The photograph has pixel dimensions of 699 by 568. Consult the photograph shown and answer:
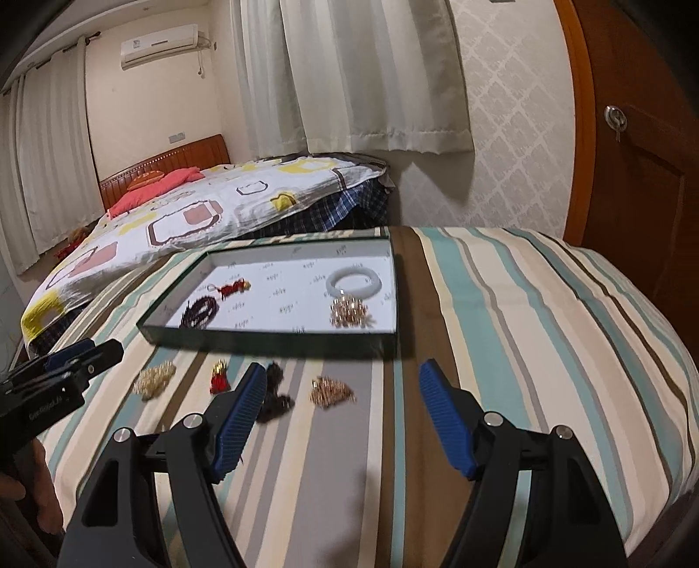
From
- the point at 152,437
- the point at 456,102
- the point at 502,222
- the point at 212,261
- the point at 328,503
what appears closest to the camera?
the point at 152,437

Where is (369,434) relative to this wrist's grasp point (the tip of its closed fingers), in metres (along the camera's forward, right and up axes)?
(0.055, 0.021, -0.065)

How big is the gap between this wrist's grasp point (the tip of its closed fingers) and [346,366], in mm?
117

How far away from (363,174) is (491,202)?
1.596ft

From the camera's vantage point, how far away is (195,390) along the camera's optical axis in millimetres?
231

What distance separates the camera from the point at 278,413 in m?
0.21

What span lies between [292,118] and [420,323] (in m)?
1.36

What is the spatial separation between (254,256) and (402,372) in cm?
32.1

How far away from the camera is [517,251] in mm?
371

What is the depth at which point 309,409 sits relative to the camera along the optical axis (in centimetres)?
20.9

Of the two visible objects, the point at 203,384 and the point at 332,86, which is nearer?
the point at 203,384

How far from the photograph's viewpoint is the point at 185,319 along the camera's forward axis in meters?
0.32

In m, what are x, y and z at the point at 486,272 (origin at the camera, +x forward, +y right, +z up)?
(0.336, 0.203, 0.037)

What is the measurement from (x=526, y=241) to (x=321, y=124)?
3.386 ft

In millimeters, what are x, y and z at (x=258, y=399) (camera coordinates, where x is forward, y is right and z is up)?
(100, -34, -41)

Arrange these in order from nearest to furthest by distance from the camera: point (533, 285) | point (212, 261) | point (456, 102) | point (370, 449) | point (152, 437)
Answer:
point (152, 437) < point (370, 449) < point (533, 285) < point (212, 261) < point (456, 102)

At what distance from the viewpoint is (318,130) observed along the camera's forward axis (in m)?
1.08

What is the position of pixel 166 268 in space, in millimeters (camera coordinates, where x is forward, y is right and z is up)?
(514, -398, 70)

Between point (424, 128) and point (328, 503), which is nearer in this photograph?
point (328, 503)

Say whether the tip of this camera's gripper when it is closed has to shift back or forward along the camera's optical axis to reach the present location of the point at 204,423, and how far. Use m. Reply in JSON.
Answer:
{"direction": "back", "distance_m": 0.059}

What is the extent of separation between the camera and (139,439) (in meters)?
0.06

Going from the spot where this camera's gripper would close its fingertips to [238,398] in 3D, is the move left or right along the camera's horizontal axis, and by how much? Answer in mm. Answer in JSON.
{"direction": "left", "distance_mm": 38}

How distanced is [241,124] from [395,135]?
1.81 m

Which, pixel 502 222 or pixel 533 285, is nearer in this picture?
pixel 533 285

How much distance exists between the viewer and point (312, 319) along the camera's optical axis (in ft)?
1.00

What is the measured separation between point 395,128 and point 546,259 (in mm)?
747

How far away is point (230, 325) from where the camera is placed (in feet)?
1.02
